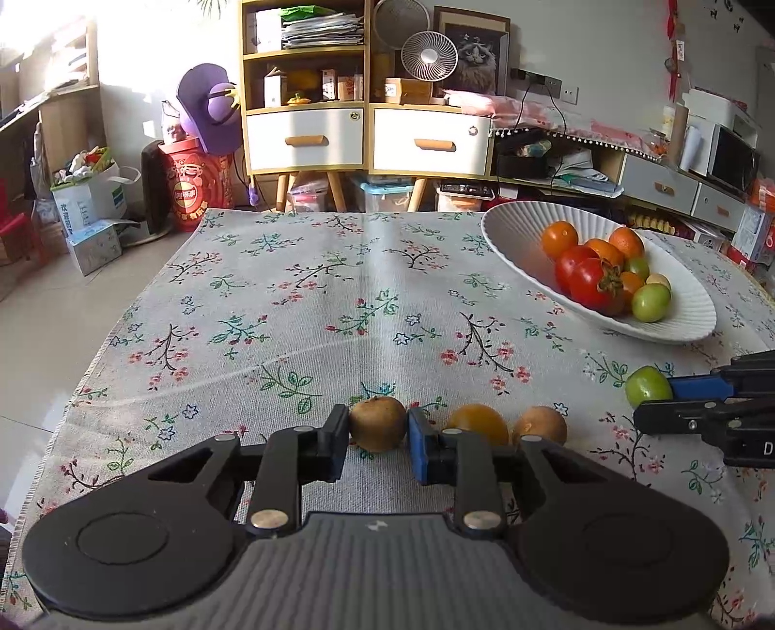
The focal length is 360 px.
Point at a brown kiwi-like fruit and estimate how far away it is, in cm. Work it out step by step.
Position in the image: (378, 423)
Opposite edges: (378, 396), (378, 453)
Apparent size = 453 - 396 = 57 px
True size ≈ 2.3 cm
Depth = focal length · true size / apparent size = 360 · 2.3 / 57 = 14.5 cm
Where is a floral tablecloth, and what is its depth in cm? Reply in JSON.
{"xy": [291, 310], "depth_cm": 23.0}
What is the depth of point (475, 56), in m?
0.965
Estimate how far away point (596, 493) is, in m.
0.060
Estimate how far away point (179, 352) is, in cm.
20.0
